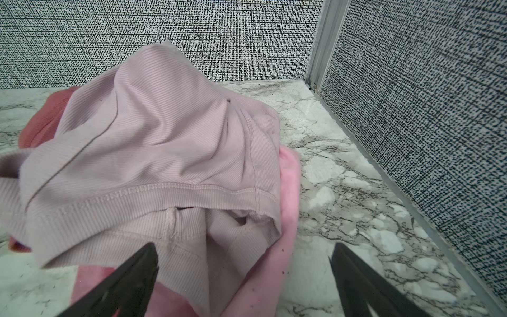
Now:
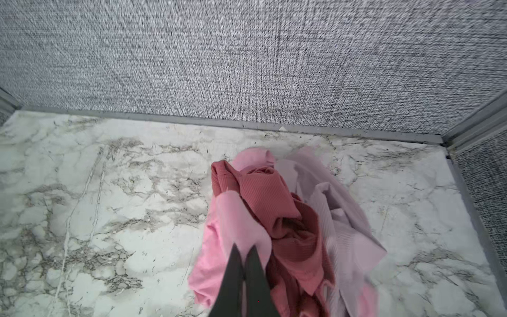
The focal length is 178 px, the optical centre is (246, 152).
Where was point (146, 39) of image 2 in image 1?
out of view
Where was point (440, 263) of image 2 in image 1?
[310, 145]
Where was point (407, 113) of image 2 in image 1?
[267, 56]
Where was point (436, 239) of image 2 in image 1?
[305, 130]
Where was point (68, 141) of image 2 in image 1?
out of view
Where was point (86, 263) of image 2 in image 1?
out of view
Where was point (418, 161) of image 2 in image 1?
[285, 87]
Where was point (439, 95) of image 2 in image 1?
[281, 31]
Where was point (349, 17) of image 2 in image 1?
out of view
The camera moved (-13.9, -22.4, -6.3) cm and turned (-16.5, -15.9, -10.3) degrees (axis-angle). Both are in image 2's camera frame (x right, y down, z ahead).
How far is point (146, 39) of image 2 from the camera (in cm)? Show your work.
In image 1: out of view, so can't triangulate
Depth ≈ 30.8 cm
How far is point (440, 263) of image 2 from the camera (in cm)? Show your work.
In image 1: (310, 145)
Lens distortion: small, but non-square pixels can throw off triangulation
Depth ≈ 28.5 cm
